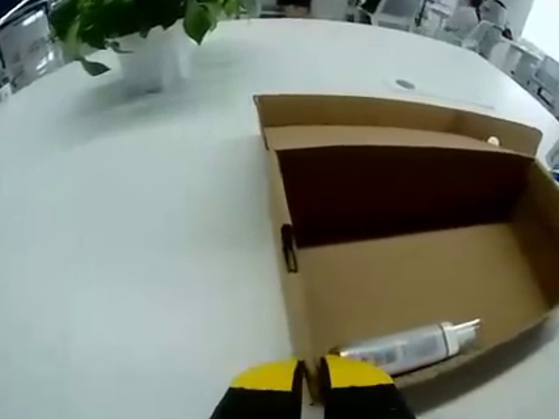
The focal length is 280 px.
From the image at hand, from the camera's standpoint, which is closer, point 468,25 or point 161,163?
point 161,163

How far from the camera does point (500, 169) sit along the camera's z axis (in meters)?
0.216

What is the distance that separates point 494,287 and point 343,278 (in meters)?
0.159

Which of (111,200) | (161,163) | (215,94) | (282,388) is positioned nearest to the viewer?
(282,388)

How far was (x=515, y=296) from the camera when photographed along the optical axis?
0.194 meters

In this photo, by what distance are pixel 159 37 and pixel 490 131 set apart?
521 mm

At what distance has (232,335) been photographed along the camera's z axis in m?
0.191

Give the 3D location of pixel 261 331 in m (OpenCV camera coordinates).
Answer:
(-0.015, 0.091, 0.193)

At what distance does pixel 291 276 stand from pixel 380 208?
141 mm

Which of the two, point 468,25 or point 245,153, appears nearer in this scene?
point 245,153

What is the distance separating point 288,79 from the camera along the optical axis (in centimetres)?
46.0

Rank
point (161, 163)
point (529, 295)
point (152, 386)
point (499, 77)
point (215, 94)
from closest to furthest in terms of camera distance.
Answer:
1. point (152, 386)
2. point (529, 295)
3. point (161, 163)
4. point (215, 94)
5. point (499, 77)

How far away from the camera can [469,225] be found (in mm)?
252

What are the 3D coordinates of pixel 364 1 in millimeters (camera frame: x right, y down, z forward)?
(714, -1997, 1988)

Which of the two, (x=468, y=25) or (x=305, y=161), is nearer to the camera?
(x=305, y=161)

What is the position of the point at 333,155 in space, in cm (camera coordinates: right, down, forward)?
(3.8, -3.9, 19.4)

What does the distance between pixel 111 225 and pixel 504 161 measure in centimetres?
41.4

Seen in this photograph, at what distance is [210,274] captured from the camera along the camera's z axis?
22.3cm

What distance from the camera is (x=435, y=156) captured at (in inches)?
7.97

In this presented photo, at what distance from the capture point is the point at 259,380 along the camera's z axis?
0.273 feet

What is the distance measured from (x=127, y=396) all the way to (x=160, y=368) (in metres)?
0.040

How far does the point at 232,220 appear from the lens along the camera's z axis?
0.259 metres

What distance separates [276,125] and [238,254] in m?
0.171
